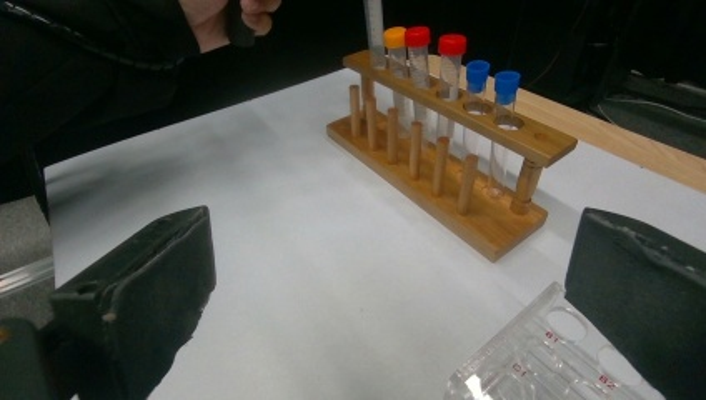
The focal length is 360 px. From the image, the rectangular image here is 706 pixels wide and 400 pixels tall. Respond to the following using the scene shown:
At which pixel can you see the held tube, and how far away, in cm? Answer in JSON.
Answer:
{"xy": [373, 29], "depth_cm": 34.5}

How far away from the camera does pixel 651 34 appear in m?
1.715

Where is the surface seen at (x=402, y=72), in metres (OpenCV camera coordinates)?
(0.047, -0.119, 0.339)

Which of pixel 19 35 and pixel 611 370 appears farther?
pixel 19 35

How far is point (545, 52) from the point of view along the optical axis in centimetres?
137.0

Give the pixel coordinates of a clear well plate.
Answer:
[550, 357]

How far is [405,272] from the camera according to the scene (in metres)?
0.280

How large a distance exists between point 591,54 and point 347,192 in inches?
61.15

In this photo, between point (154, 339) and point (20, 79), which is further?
point (20, 79)

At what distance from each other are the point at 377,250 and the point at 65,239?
283 millimetres

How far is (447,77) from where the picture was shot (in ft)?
0.978

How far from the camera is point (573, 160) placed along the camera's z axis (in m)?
0.371

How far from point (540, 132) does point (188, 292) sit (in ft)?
0.854

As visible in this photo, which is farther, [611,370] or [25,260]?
[25,260]

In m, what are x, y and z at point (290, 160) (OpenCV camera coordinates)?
(-0.068, -0.042, 0.398)

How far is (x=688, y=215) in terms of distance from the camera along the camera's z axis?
1.005 ft

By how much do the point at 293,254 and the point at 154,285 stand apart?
0.779 ft

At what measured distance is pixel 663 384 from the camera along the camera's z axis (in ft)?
0.208

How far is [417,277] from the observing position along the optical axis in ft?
0.905
